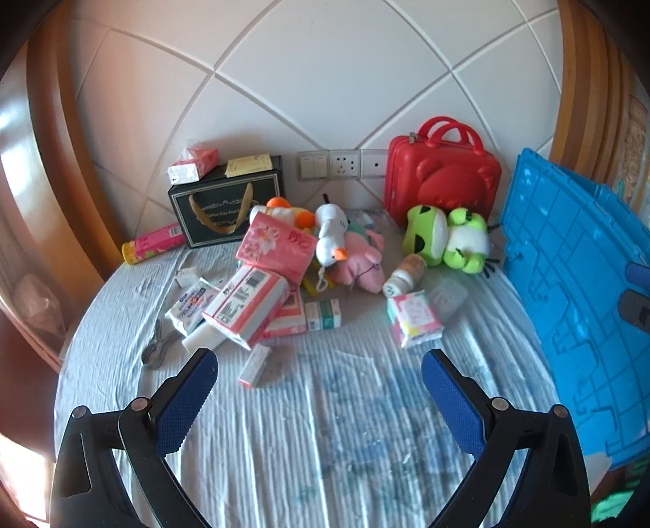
Prompt: In this picture, how far from the camera is the spot at (285, 71)?
Response: About 434 mm.

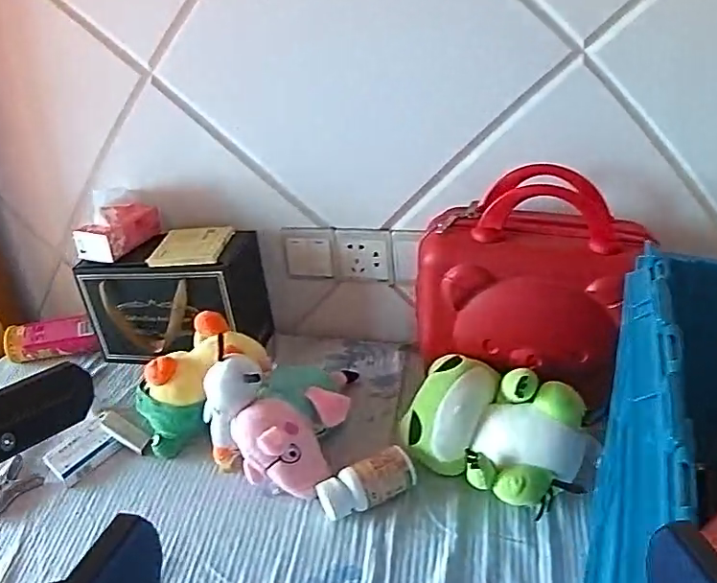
Prompt: In this picture, how far from the camera is the spot at (32, 351)?
Response: About 930 mm.

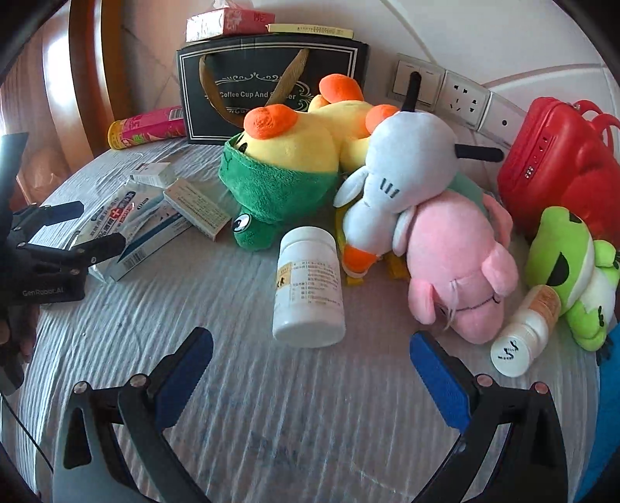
Prompt: In this picture, how far from the camera is the spot at (416, 287)?
Response: About 154 mm.

